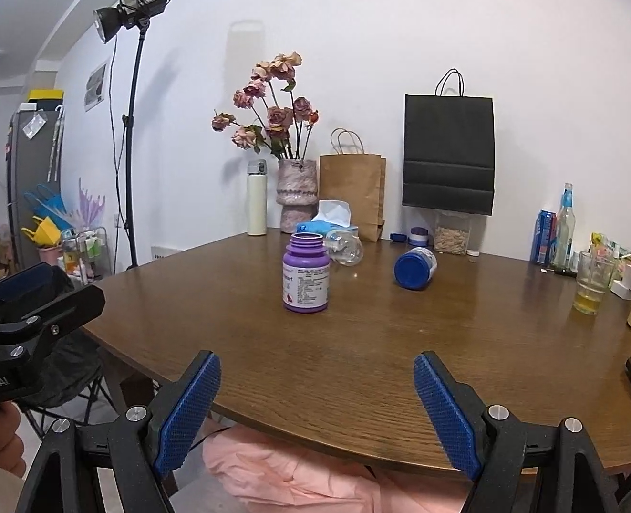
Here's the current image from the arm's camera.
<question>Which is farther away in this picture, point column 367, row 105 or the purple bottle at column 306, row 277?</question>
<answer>Point column 367, row 105.</answer>
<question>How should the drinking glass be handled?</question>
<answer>Gently, keeping it upright</answer>
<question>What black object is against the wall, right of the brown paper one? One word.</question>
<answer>Bag</answer>
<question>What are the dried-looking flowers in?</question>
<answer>A marbled pinkish vase</answer>
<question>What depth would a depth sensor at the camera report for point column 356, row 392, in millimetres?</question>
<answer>Around 237 mm.</answer>
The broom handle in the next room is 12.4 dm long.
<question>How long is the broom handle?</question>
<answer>The broom handle is 12.4 dm long.</answer>
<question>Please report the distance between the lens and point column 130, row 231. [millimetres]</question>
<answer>Around 946 mm.</answer>
